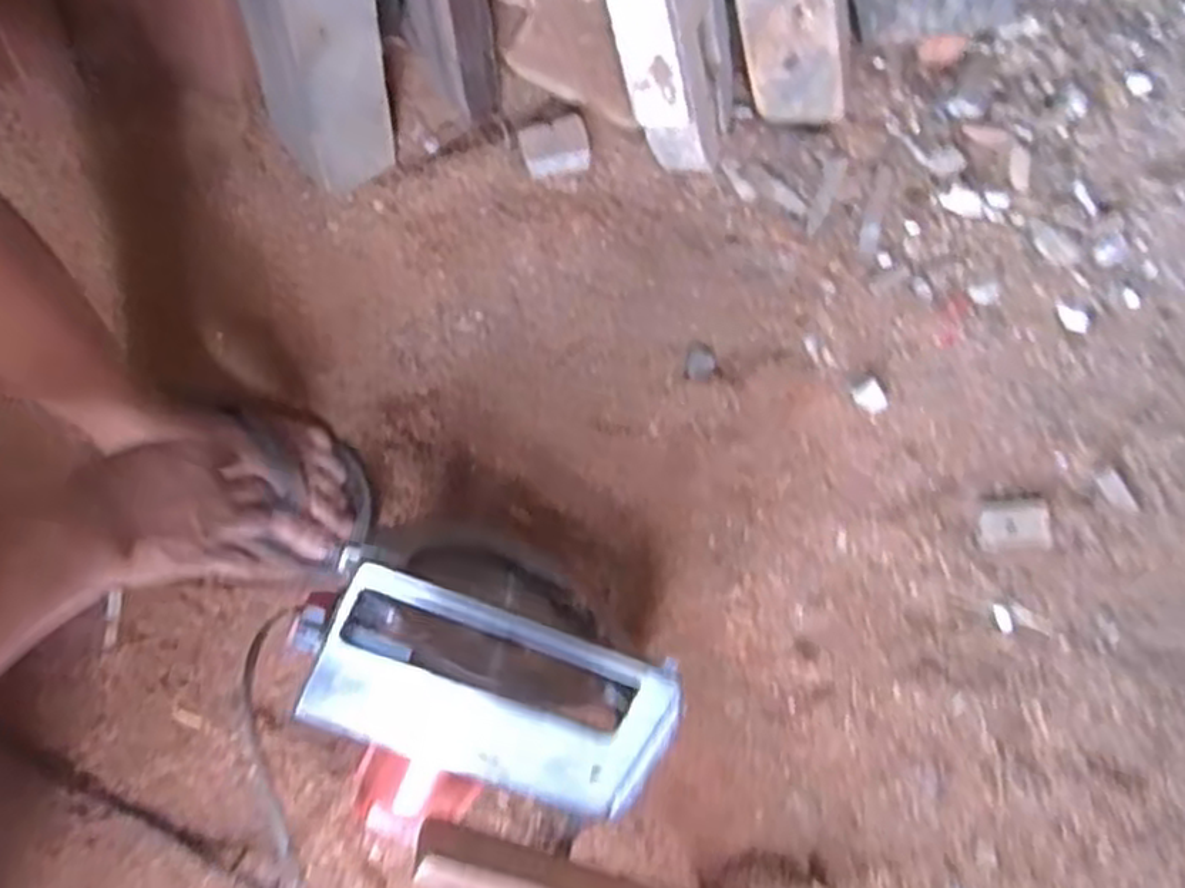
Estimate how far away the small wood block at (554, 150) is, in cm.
90.4
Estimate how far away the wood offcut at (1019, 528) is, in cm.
82.6
